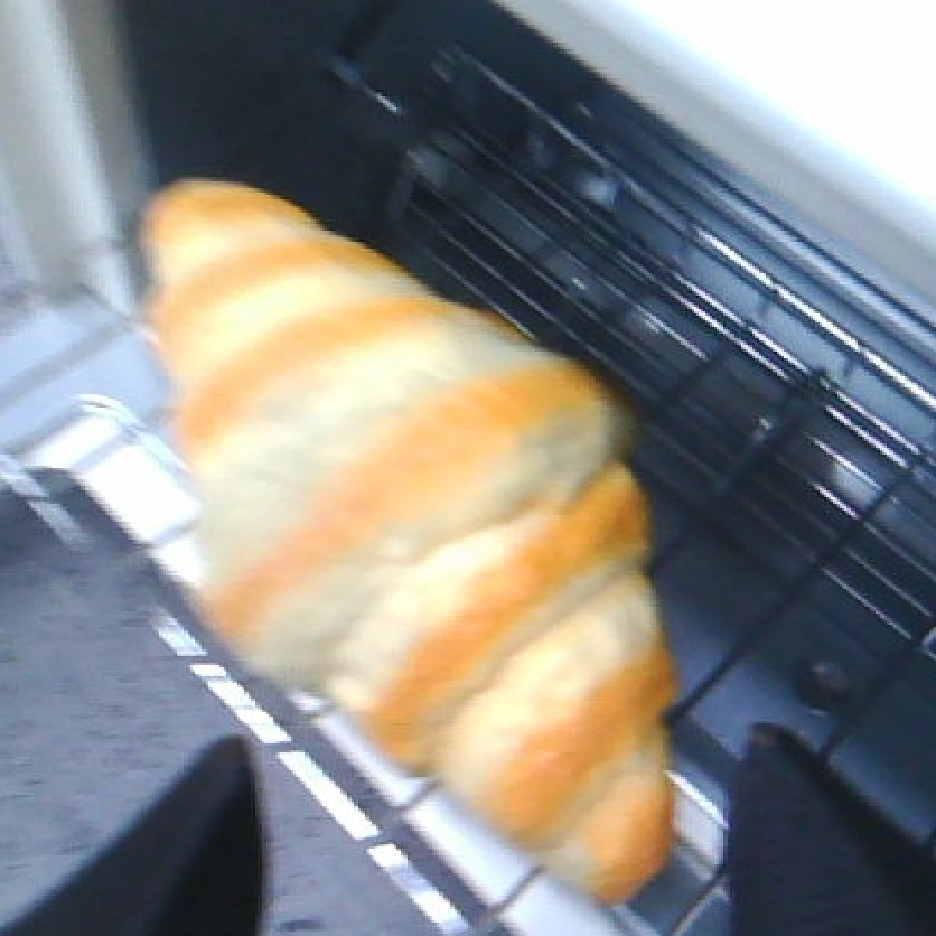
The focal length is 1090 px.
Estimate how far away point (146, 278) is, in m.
0.261
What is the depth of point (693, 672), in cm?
25.9
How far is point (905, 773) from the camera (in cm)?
25.1
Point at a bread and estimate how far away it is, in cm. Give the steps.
Position in the image: (422, 531)
Opposite edges: (303, 687), (534, 346)
Span in pixels = √((534 − 303)² + (687 − 346)²) = 412 px
Real span ≈ 7.0 cm
Depth = focal length × real span ÷ span in pixels = 1090 × 7.0 ÷ 412 = 18.5 cm
